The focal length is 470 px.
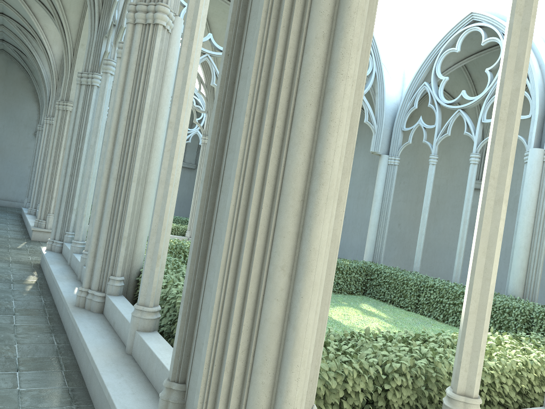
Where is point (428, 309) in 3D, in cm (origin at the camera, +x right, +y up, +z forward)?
(352, -238, 1068)

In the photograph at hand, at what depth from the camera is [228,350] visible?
7.45ft

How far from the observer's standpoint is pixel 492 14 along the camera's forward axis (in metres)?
11.8

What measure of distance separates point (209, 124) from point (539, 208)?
1026 centimetres

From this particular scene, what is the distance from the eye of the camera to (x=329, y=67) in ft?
7.45

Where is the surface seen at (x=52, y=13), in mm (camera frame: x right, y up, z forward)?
(-6291, 5482, 13524)

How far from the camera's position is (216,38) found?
48.9 ft

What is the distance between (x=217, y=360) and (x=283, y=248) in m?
0.64

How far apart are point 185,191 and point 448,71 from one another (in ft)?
61.4

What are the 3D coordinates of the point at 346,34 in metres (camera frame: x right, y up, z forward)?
(0.35, 0.80, 2.23)

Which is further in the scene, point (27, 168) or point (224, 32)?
point (27, 168)

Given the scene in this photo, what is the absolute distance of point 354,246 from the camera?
2116 centimetres

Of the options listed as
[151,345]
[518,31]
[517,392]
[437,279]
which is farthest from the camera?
[437,279]

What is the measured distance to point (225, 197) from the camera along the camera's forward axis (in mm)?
2579

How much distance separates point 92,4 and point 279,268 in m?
9.47

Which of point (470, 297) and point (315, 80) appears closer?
point (315, 80)

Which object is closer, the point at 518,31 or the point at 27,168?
the point at 518,31

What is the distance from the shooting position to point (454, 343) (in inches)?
176

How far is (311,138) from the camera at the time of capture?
89.3 inches

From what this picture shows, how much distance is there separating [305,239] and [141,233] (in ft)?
13.2

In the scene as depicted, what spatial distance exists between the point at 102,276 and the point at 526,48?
4.84m

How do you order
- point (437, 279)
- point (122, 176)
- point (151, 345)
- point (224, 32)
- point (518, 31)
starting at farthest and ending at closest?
point (224, 32) → point (437, 279) → point (122, 176) → point (151, 345) → point (518, 31)

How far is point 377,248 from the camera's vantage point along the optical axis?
45.3ft
